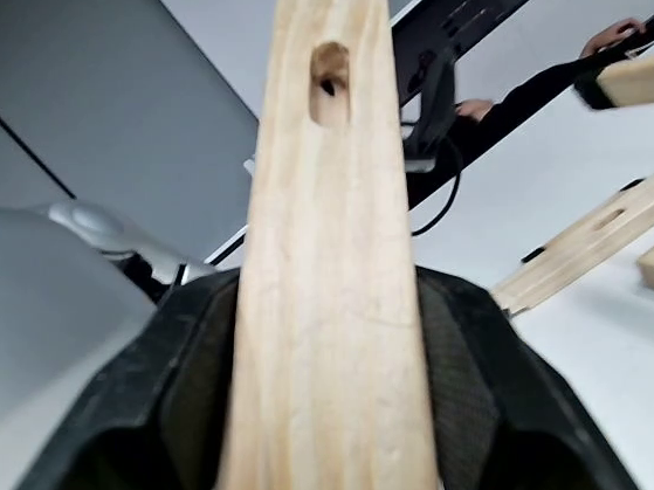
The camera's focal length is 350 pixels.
Prompt: Estimate the distance from the camera to point <286, 177>. (Unit: cm) A rough figure will do.
Response: 9

Prompt: How far does point <323, 448> lie from the point of view of this shot in cm? A rough figure will do.
Response: 6

Prompt: What is the distance between the camera and point <401, 261> in cm? A rough figure will do.
Response: 8

Prompt: Going by depth from the camera, is point <408, 345> the nearer one relative to point <11, 464>? True or false?
Response: true

